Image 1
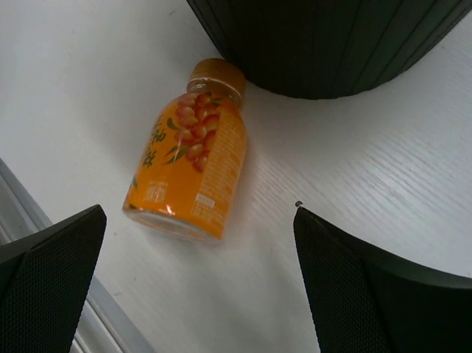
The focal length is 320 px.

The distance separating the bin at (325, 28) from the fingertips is 10.0 cm.
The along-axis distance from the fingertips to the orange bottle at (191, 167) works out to 3.4 cm.
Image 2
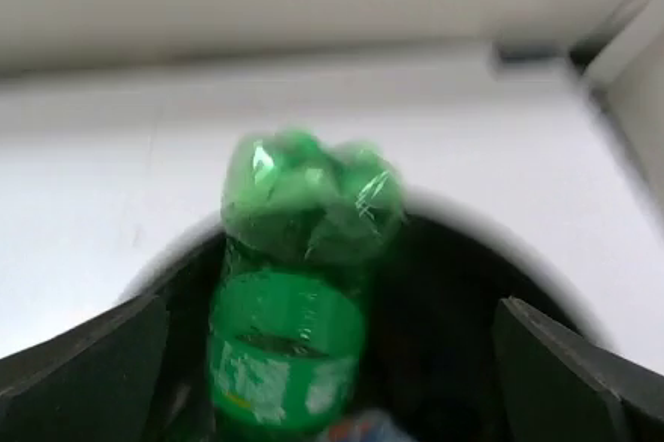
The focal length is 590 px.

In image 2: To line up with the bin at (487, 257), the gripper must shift right.
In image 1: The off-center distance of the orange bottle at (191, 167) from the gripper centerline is 0.5 cm to the left.
